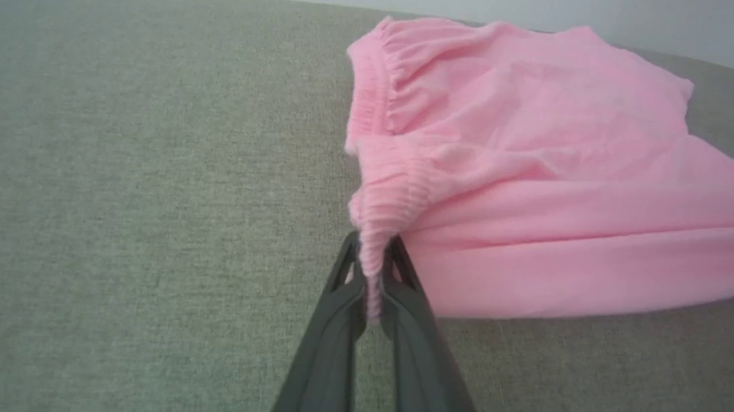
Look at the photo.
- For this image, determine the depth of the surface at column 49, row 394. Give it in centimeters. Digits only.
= 12.4
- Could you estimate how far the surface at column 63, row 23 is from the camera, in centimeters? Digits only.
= 29.3
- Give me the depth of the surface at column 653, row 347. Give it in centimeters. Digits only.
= 14.5
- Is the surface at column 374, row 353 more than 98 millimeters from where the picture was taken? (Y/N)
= Y
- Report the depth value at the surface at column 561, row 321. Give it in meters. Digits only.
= 0.148
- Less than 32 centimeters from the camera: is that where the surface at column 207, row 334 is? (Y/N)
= Y
